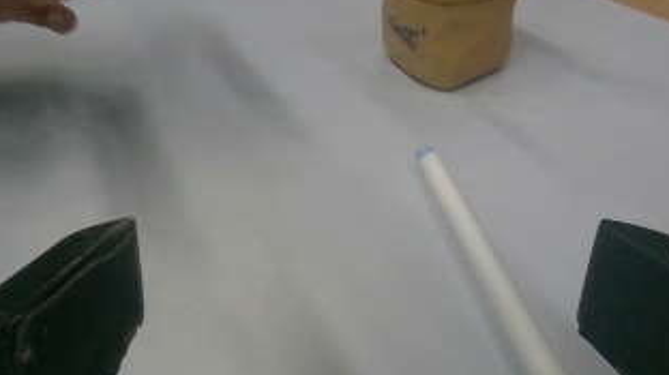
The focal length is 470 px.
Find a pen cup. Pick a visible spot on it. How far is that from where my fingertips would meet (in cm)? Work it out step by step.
Where the fingertips would meet: pixel (349, 239), depth ≈ 11.2 cm
Pen cup: pixel (447, 3), depth ≈ 25.1 cm
Forward = object depth − fingertip depth = 25.1 − 11.2 = 13.9 cm
Right of the fingertips ≈ 6.4 cm
Down from the fingertips ≈ -11.9 cm
Distance = √(forward² + right² + down²) = √(13.9² + 6.4² + (-11.9)²) = 19.4 cm
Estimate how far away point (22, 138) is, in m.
0.323
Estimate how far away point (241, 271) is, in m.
0.222
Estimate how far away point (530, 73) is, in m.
0.293
